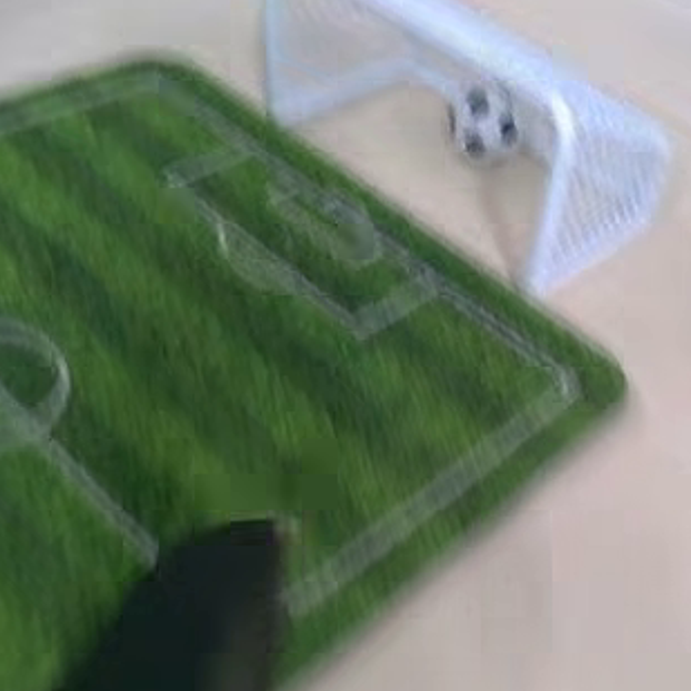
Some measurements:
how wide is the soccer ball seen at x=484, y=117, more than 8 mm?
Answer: Yes.
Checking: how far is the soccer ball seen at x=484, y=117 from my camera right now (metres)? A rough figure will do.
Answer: 0.28
